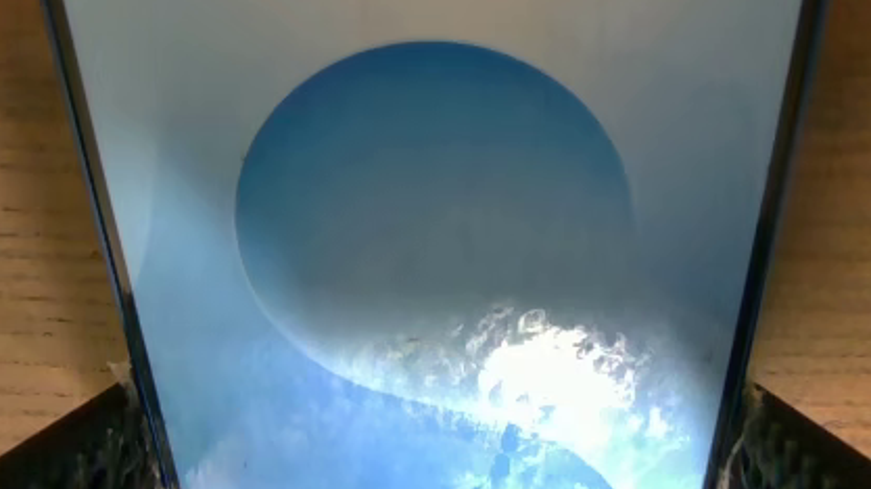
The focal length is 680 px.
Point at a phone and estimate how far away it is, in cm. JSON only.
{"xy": [433, 24], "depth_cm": 6.6}
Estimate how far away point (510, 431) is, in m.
0.083
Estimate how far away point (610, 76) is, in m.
0.068
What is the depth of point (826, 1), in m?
0.072
